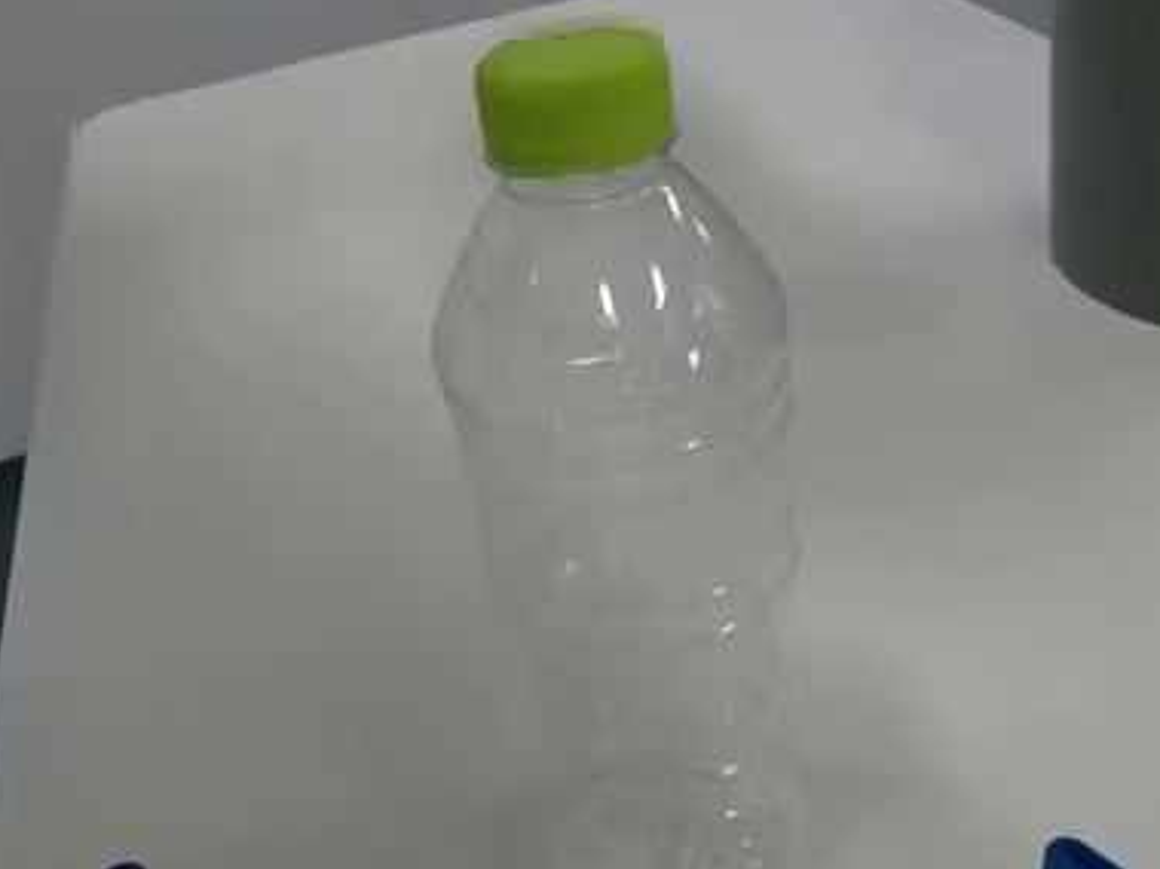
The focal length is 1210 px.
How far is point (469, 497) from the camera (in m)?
0.445
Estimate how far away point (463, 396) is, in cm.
20.8
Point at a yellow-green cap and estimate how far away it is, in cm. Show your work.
Location: (576, 102)
Opposite edges: (480, 113), (668, 90)
Apparent size = sqrt((668 - 480)^2 + (113 - 90)^2) = 189 px
True size: about 2.9 cm
Distance from the camera = focal length * true size / apparent size = 1210 * 2.9 / 189 = 18.6 cm
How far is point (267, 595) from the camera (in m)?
0.414
